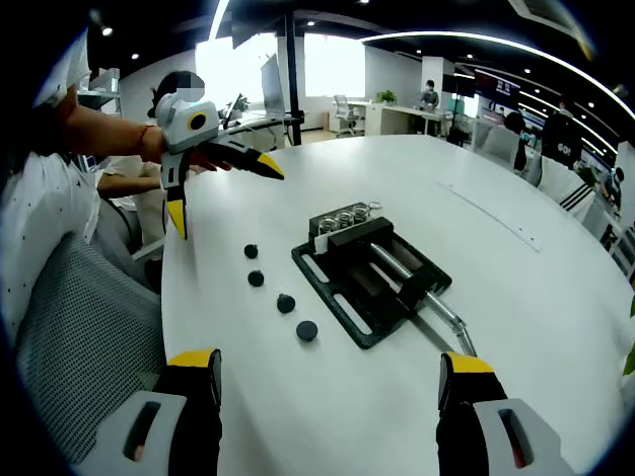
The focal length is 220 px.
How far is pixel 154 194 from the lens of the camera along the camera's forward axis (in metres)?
0.697

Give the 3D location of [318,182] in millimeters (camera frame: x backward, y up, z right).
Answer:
(-438, 115, 1)

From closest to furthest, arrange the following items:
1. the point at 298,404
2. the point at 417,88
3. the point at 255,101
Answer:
the point at 298,404, the point at 255,101, the point at 417,88

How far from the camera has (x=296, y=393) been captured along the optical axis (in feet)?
0.464

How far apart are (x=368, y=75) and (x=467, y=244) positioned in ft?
17.729

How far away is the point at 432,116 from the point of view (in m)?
2.793

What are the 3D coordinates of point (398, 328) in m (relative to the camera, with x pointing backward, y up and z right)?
(-0.182, -0.086, 0.077)

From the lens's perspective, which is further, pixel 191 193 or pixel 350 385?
pixel 191 193

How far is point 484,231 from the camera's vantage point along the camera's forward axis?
297 millimetres

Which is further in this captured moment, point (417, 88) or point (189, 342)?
point (417, 88)

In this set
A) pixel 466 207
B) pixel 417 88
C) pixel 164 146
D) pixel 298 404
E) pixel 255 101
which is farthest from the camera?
pixel 417 88

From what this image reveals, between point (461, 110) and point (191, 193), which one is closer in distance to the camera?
point (191, 193)

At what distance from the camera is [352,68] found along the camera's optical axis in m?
3.734

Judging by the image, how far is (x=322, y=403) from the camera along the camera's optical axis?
0.439ft

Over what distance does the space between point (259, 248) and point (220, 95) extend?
431.3 cm

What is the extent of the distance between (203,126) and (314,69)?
15.843 feet

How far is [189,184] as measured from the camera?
1.676 feet

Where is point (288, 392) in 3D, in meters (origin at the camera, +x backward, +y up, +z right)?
(-0.142, -0.126, -0.025)

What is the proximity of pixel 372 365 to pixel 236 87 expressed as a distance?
4516 millimetres

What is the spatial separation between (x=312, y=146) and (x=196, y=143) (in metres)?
0.515

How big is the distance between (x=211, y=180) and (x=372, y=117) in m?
3.705

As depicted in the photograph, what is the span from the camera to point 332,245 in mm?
222

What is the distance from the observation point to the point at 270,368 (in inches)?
6.28
